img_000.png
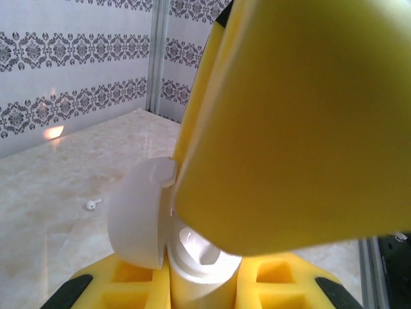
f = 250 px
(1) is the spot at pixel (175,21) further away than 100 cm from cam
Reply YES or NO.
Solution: NO
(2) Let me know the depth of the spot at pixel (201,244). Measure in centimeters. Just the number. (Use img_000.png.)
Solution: 6.3
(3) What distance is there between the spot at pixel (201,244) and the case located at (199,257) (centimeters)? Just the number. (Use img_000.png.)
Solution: 0.3
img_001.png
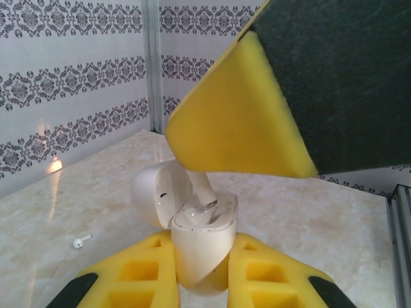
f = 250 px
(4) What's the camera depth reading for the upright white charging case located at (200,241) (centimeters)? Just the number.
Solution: 7.4
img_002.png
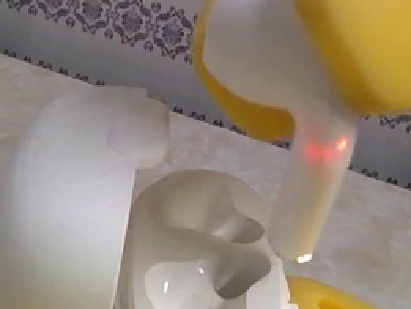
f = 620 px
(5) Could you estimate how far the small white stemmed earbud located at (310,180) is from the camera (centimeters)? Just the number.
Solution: 6.6
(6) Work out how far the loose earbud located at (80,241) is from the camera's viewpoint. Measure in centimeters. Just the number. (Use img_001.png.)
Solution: 41.7
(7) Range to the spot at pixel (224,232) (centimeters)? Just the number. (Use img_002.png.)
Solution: 8.4
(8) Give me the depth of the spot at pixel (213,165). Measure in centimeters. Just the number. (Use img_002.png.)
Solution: 68.4
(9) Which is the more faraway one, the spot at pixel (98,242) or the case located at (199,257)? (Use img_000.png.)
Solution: spot at pixel (98,242)
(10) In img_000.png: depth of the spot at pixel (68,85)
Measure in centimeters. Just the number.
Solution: 61.7
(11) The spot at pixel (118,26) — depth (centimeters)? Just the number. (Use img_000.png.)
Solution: 68.3
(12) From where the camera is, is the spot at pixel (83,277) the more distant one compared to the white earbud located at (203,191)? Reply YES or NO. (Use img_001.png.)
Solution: NO
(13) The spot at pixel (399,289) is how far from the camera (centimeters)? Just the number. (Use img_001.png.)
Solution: 36.8
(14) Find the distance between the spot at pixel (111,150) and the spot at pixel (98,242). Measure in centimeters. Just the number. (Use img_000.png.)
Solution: 28.0
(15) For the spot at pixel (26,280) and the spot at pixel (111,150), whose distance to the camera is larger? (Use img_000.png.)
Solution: spot at pixel (111,150)
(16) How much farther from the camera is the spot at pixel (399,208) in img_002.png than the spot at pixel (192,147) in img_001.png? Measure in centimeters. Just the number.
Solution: 61.1
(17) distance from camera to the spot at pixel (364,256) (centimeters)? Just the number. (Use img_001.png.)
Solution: 41.2
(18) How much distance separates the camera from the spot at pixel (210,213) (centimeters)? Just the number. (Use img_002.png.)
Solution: 8.5
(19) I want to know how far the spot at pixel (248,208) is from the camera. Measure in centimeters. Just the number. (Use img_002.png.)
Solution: 8.6
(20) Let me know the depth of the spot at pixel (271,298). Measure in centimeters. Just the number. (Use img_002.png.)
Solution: 7.3
